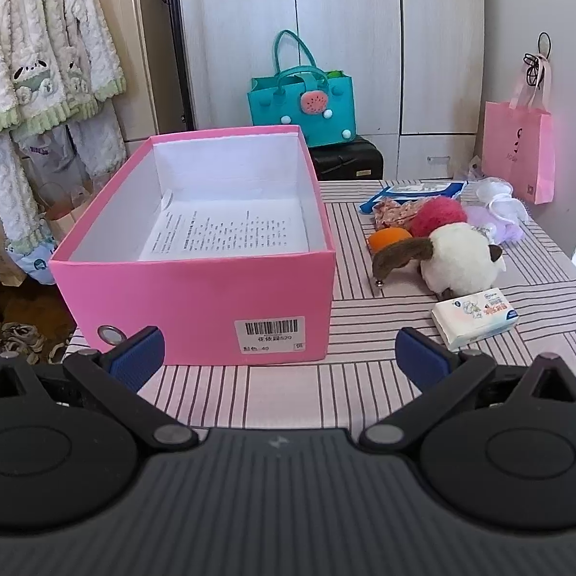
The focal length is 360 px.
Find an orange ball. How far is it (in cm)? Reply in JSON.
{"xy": [388, 232], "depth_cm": 37.1}
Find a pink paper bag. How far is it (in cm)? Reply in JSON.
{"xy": [519, 152], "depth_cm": 86.2}
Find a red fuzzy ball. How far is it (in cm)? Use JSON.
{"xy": [442, 210], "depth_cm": 33.7}
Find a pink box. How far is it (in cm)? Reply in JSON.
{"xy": [208, 241], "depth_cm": 42.7}
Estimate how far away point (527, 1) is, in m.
0.71
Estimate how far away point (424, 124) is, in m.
1.18
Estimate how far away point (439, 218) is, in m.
0.34
